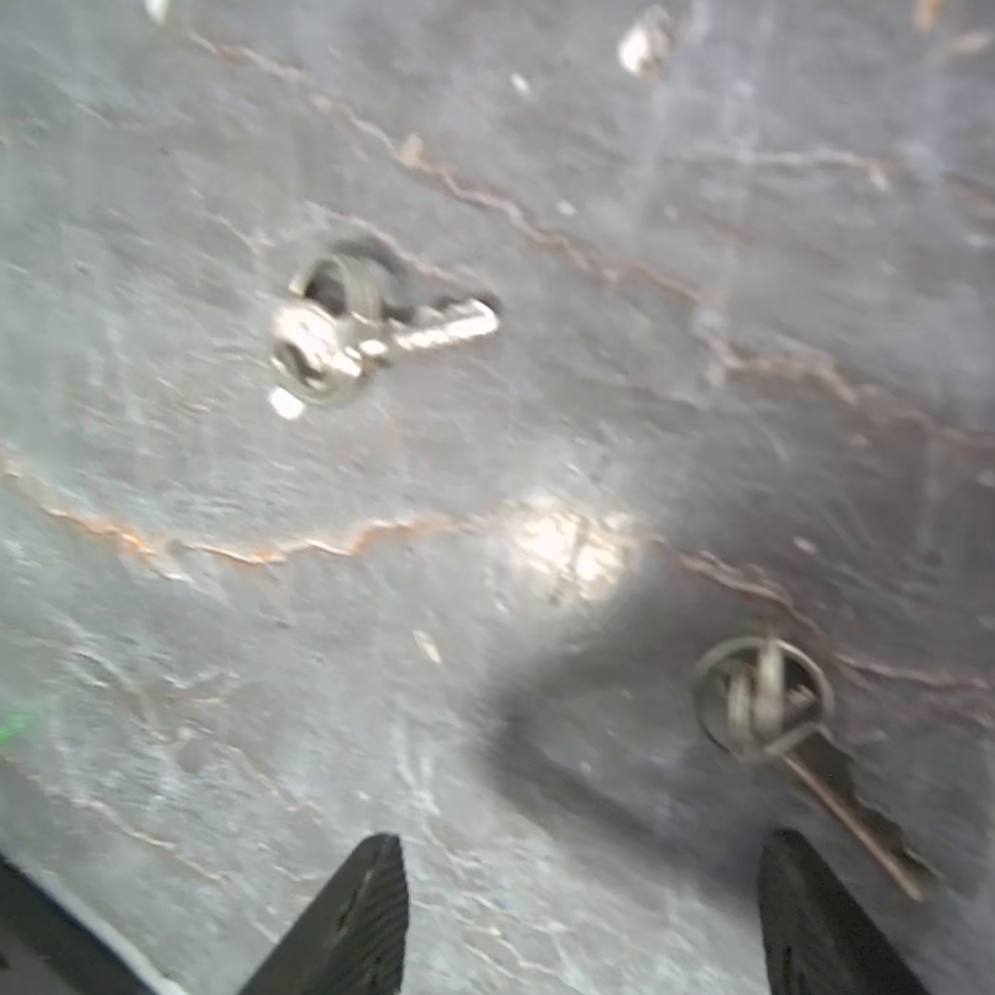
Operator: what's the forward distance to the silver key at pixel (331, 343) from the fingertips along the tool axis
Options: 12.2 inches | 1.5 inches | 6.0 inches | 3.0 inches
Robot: 1.5 inches
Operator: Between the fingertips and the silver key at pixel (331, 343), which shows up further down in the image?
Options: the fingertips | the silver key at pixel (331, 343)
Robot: the fingertips
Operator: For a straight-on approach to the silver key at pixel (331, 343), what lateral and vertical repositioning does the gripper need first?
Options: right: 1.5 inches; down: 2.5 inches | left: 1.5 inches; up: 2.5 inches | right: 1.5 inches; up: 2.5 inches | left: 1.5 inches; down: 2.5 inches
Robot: left: 1.5 inches; up: 2.5 inches
